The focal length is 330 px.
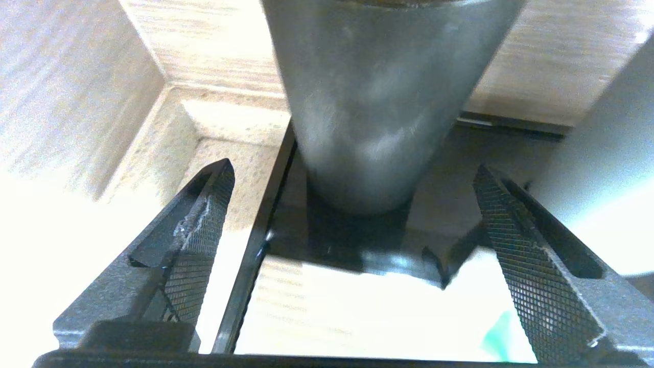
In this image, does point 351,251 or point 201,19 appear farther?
point 201,19

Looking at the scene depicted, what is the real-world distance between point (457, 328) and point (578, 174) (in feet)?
0.246

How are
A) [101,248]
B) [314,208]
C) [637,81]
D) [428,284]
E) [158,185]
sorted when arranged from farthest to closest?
[158,185]
[101,248]
[314,208]
[428,284]
[637,81]

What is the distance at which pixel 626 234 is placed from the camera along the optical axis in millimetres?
118

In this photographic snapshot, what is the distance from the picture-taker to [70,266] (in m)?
0.176

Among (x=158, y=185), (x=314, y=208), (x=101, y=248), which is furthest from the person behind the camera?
(x=158, y=185)

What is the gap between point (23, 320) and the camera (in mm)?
158

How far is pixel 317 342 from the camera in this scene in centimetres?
13.2

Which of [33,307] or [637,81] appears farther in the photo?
[33,307]

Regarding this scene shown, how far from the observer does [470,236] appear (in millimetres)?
149

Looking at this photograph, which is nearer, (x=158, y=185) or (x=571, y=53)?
(x=571, y=53)

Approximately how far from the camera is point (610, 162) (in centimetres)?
10.9

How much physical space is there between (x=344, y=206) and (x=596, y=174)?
0.314ft

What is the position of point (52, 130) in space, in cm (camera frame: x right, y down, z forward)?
(-13.4, -2.7, 16.0)

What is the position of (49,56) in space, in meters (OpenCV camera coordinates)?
(-0.130, -0.061, 0.154)

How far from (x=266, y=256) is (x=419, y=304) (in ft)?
0.227

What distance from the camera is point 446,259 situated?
5.65 inches

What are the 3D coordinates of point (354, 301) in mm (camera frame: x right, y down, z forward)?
(12, 48, 138)

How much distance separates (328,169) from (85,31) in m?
0.152

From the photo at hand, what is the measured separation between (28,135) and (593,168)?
9.21 inches

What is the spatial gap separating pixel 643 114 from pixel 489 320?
8.5 centimetres

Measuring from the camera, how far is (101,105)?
18.7 cm

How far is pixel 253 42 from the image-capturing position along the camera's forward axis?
0.198 metres
